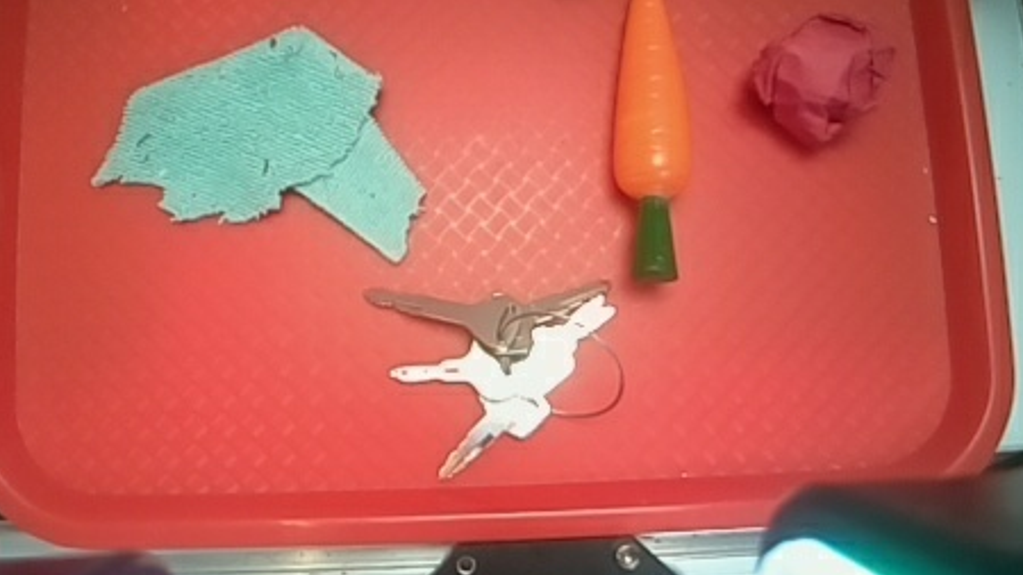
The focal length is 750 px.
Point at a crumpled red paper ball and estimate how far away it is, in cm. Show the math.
Position in the image: (819, 78)
Opposite edges: (771, 120), (868, 31)
Span in the image = √((868 - 771)² + (120 - 31)²) = 132 px
True span ≈ 4.6 cm
Depth = focal length × true span / span in the image = 750 × 4.6 / 132 = 26.1 cm
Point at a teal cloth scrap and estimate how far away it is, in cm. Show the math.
Position in the image: (269, 144)
Opposite edges: (129, 103), (399, 155)
Span in the image = √((399 - 129)² + (155 - 103)²) = 275 px
True span ≈ 11.0 cm
Depth = focal length × true span / span in the image = 750 × 11.0 / 275 = 30.0 cm
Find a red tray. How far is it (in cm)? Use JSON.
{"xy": [208, 446], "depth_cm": 28.4}
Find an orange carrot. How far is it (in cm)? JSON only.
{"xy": [651, 112], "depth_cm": 27.4}
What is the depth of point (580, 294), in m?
0.29
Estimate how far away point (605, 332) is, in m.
0.29
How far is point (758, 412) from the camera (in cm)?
28.9
